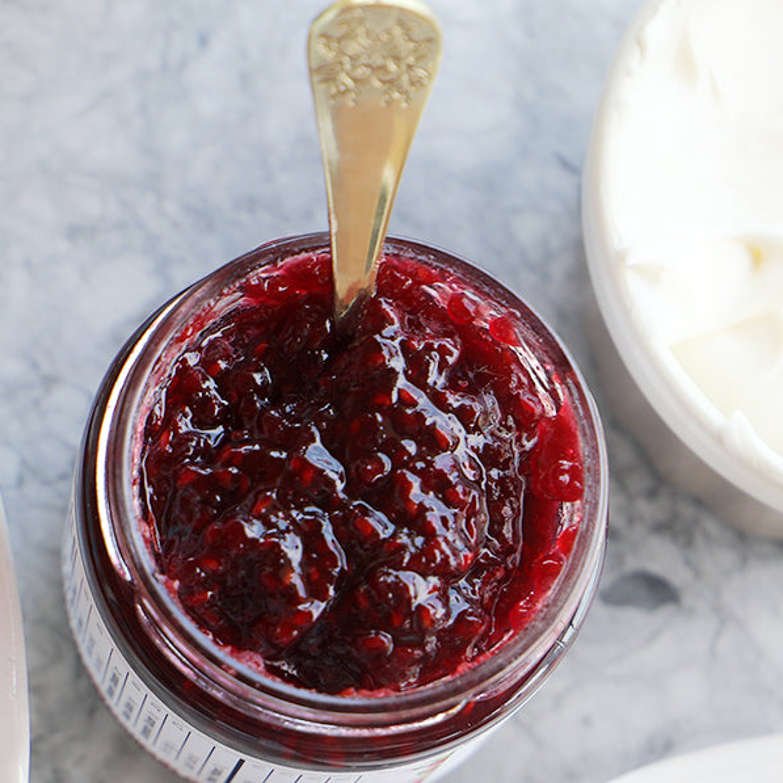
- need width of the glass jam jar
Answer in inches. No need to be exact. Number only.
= 3
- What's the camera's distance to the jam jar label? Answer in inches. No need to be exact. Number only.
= 14
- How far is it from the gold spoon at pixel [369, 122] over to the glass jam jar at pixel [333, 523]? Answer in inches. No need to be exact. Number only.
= 2
